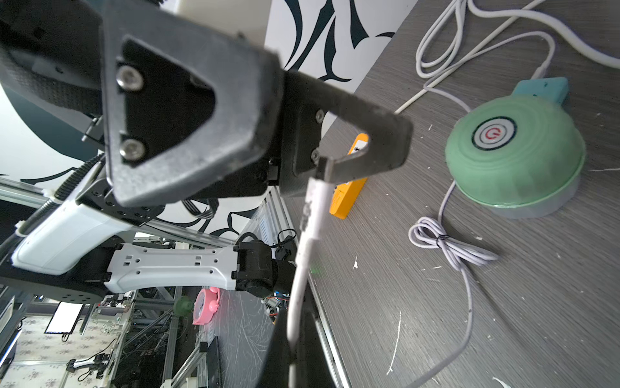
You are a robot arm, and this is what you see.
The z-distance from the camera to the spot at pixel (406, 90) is 414 mm.
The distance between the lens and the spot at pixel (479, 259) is 252 mm.
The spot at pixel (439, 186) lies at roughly 314 mm from the camera.
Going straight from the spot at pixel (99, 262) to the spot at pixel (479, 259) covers 525 mm.
